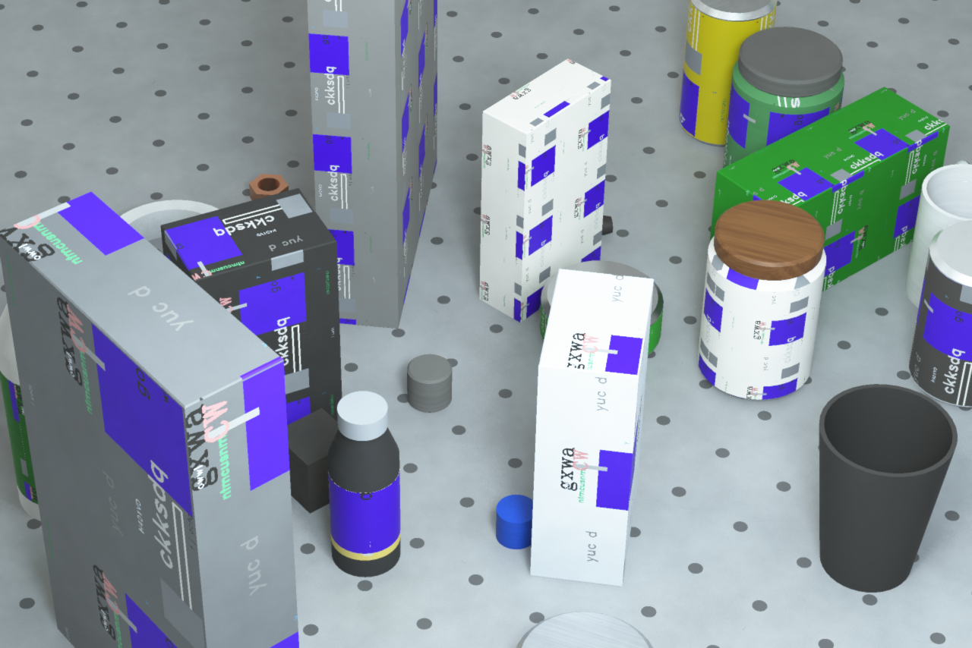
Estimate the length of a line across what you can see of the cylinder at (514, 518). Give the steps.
Real size ≈ 3.4 cm
Edge pixels: (514, 495), (514, 548)
Size in the image = 548 - 495 = 53 px
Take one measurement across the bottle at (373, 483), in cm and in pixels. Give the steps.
Real size ≈ 4.3 cm
Edge pixels: (329, 484), (399, 483)
Size in the image = √((399 - 329)² + (484 - 483)²) = 70 px
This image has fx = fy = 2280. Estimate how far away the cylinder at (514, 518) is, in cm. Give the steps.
Depth = focal length × real size / size in the image = 2280 × 3.4 / 53 = 146.3 cm
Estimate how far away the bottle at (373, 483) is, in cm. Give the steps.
Depth = focal length × real size / size in the image = 2280 × 4.3 / 70 = 140.1 cm
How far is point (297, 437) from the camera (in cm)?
145.2
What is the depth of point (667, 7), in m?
1.932
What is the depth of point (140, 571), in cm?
122.3
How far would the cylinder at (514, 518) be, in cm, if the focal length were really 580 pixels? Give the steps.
Depth = focal length × real size / size in the image = 580 × 3.4 / 53 = 37.2 cm
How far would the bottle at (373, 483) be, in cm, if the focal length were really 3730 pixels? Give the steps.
Depth = focal length × real size / size in the image = 3730 × 4.3 / 70 = 229.1 cm
